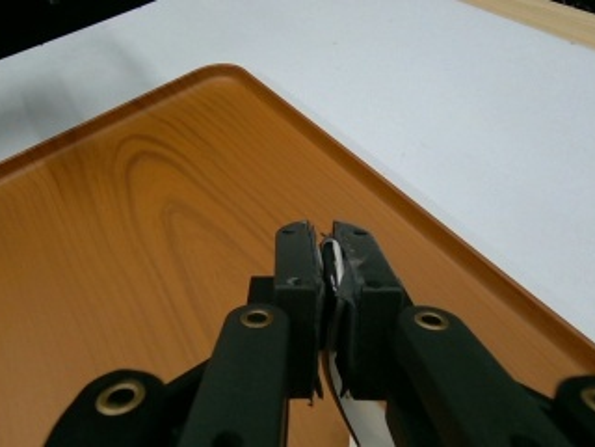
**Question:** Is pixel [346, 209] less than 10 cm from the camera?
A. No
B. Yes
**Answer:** A

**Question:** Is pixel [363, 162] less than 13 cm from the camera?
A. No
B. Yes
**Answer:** A

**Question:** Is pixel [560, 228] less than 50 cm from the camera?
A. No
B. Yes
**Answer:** B

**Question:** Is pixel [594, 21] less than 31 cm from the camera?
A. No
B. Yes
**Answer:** A

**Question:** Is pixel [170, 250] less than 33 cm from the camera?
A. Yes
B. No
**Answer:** A

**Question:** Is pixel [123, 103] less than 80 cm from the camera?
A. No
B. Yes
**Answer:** B

